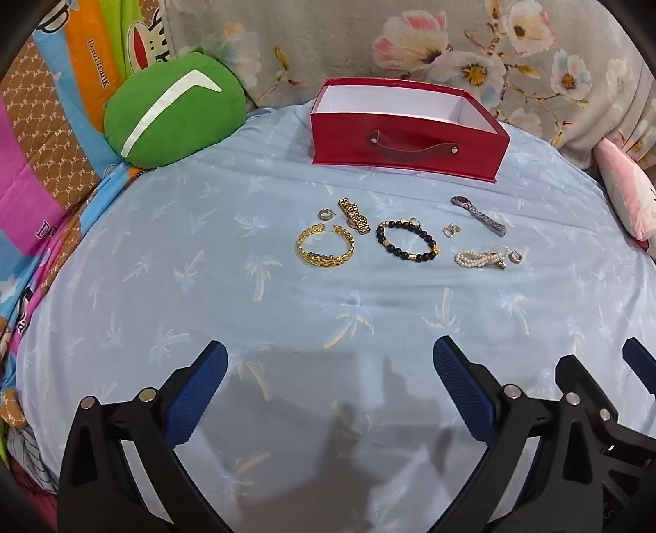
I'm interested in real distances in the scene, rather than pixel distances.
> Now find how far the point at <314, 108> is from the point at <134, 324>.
389 millimetres
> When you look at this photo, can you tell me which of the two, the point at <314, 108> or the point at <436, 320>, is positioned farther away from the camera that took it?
The point at <314, 108>
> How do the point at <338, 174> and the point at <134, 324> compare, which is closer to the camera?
The point at <134, 324>
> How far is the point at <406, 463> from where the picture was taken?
131 millimetres
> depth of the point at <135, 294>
229 millimetres
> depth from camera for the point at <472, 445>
132 millimetres
